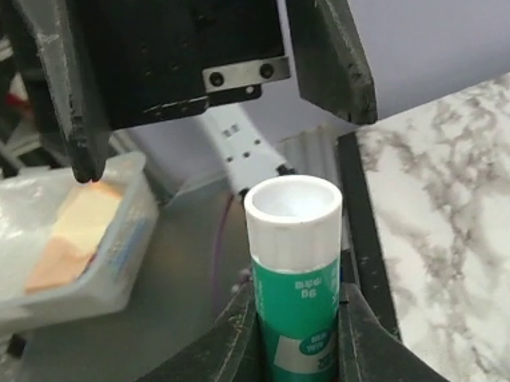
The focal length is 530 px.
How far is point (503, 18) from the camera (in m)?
0.76
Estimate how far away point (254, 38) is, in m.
0.20
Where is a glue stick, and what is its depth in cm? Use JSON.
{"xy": [293, 211], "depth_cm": 10.2}
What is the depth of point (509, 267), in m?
0.55
